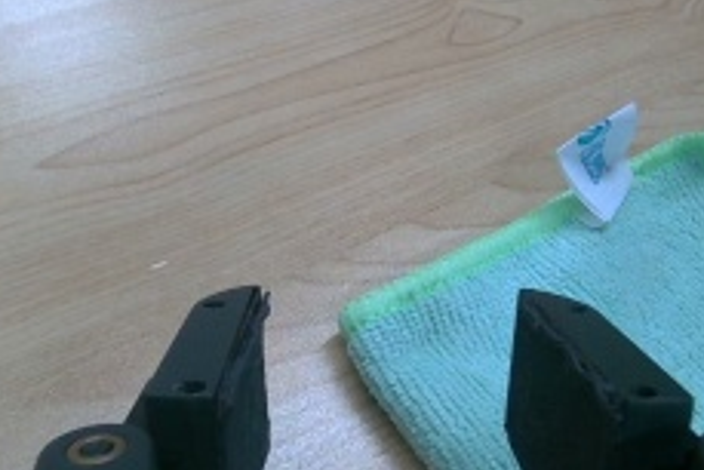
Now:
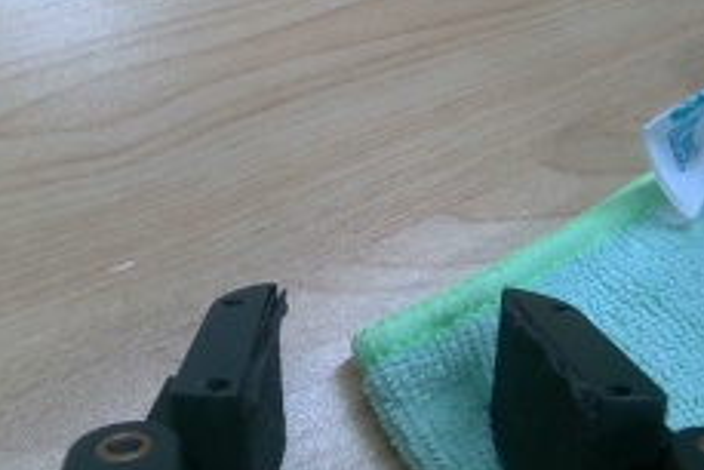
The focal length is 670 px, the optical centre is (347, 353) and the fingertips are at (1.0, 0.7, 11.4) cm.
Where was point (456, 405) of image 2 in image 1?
[420, 360]
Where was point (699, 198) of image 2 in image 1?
[613, 205]
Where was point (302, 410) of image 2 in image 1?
[298, 374]
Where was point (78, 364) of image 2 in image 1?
[127, 337]
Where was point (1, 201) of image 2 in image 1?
[63, 216]
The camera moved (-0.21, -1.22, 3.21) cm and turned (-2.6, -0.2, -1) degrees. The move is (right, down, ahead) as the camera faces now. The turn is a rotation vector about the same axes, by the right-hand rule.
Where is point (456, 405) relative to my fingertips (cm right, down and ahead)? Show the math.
Match in image 1: (420, 360)
Lens distortion: small
Corrected for the turn = (420, 360) rotated by (2.6, 0.2, 1) degrees = (423, 331)
Disparity in y = 331 - 405 = -74 px
Pixels from centre = 331 - 353 = -22 px
Depth = (focal length · move down - pixels from centre · move ahead) / disparity = (670 · (-1.22) - (-22) · 3.21) / (-74) = (-817.4 - (-70.62)) / (-74) = -746.78 / (-74) = 10.1 cm
Right of the camera = (x - centre x) · depth / focal length = (456 - 347) · 10.1 / 670 = 1.6 cm
Down from the camera = (y - centre y) · depth / focal length = (405 - 353) · 10.1 / 670 = 0.8 cm
Offset = (right, down, depth) - fingertips = (1.6, 0.8, 10.1) - (1.0, 0.7, 11.4) = (0.6, 0.1, -1.3) cm
Would the fingertips close on that exact spot? yes
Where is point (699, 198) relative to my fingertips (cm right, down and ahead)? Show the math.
Match in image 1: (613, 205)
Lens distortion: small
Corrected for the turn = (613, 205) rotated by (2.6, 0.2, 1) degrees = (622, 177)
Disparity in x = 622 - 699 = -77 px
Pixels from centre = 622 - 347 = 275 px
Depth = (focal length · move right - pixels from centre · move ahead) / disparity = (670 · (-0.21) - 275 · 3.21) / (-77) = (-140.7 - 882.75) / (-77) = -1023.45 / (-77) = 13.3 cm
Right of the camera = (x - centre x) · depth / focal length = (699 - 347) · 13.3 / 670 = 7.0 cm
Down from the camera = (y - centre y) · depth / focal length = (198 - 353) · 13.3 / 670 = -3.1 cm
Offset = (right, down, depth) - fingertips = (7.0, -3.1, 13.3) - (1.0, 0.7, 11.4) = (6.0, -3.8, 1.9) cm
Would the fingertips close on that exact spot? no
